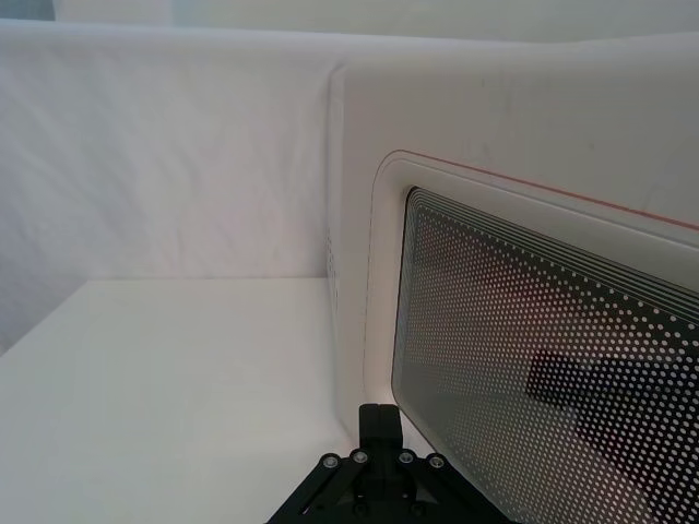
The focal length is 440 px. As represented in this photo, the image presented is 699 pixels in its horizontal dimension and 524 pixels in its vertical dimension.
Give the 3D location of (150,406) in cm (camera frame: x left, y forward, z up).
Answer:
(15.9, 33.7, -11.3)

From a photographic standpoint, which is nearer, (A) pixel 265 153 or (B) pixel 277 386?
(B) pixel 277 386

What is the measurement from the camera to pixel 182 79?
0.466 meters

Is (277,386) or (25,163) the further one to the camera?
(25,163)

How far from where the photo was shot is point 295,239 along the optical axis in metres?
0.558

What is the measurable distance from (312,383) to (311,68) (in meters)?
0.336

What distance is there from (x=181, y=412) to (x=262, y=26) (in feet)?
1.528

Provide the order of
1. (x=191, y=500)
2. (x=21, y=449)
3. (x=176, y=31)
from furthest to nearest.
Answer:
(x=176, y=31)
(x=21, y=449)
(x=191, y=500)

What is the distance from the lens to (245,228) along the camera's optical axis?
0.543 m

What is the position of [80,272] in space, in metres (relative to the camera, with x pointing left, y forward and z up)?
(0.342, 0.539, -0.013)

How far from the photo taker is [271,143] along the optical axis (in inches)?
19.88

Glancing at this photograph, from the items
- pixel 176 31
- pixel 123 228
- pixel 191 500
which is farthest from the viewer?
pixel 123 228

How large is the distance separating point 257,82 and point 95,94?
0.173 meters

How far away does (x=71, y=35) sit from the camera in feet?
1.447

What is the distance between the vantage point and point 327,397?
35.5cm

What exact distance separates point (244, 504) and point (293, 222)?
34.9 centimetres

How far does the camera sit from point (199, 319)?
1.517ft

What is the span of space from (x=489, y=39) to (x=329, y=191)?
31.2cm

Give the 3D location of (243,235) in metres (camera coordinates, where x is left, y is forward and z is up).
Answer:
(0.138, 0.546, 0.034)

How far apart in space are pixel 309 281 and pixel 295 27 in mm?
326

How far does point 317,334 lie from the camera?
17.56 inches

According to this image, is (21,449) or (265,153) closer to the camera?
(21,449)

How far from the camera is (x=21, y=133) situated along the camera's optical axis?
46.8cm
